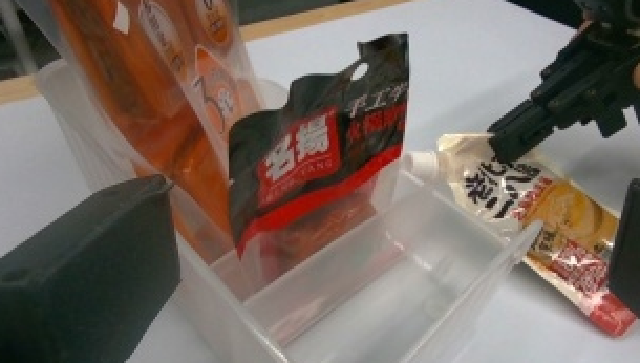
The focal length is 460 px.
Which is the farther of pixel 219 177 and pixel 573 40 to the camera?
pixel 573 40

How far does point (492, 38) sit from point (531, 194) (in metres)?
0.333

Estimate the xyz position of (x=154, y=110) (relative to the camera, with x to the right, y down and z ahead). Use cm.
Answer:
(-6.3, -2.7, 18.3)

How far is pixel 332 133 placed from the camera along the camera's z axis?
0.595ft

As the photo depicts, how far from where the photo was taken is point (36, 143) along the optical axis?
1.153 ft

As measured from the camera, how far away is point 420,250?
0.272 m

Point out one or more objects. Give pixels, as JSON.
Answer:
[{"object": "clear plastic bin", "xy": [380, 343]}]

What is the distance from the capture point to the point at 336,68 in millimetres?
469

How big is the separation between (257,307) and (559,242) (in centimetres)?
19.7

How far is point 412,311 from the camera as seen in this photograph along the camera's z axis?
0.253m

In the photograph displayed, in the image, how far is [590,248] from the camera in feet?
0.871

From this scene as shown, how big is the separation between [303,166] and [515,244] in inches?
3.50

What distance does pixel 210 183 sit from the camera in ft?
0.684

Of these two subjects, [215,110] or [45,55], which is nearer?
[215,110]

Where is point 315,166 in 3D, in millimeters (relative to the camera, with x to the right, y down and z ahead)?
(-1, -6, 185)

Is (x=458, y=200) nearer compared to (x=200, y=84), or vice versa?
(x=200, y=84)

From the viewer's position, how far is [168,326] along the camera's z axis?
0.790 feet

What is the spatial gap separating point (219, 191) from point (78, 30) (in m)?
0.084
